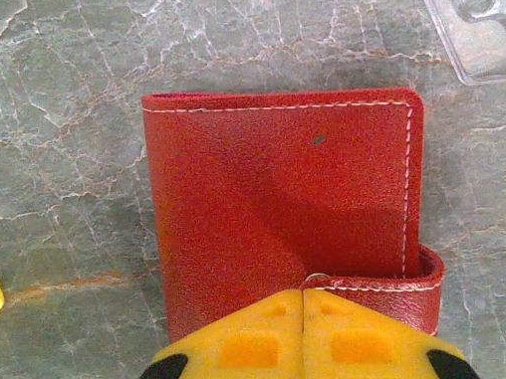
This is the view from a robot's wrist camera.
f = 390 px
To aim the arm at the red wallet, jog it 0.005m to the left and 0.023m up.
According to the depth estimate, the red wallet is 0.099m from the camera.
